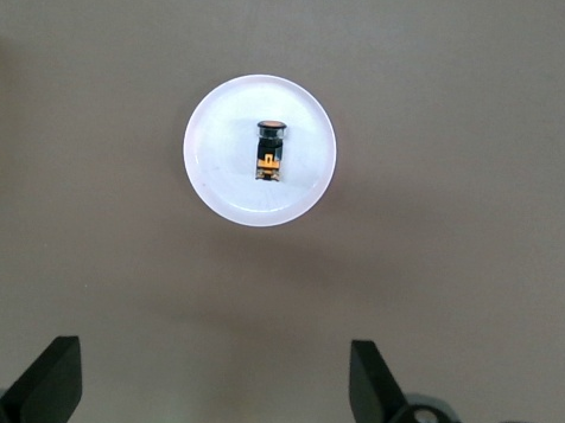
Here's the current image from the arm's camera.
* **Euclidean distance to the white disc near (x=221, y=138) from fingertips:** 43cm.
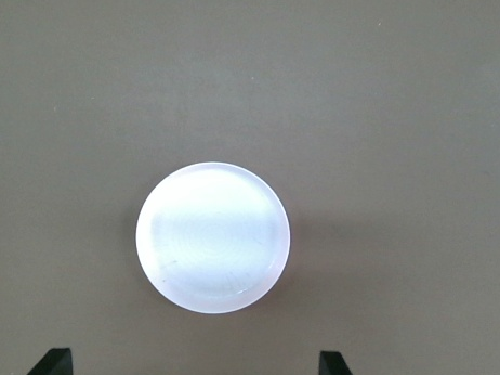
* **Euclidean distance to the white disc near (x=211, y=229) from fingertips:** 35cm.
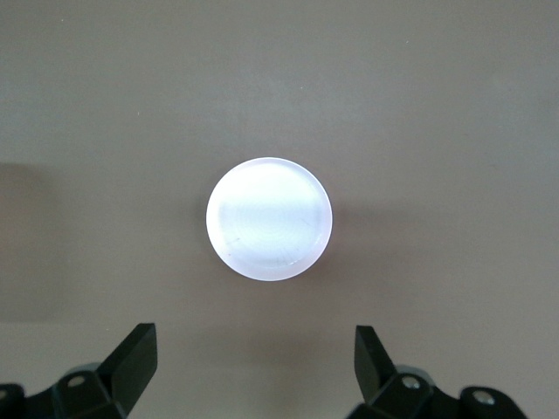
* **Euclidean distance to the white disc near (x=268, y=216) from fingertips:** 35cm.
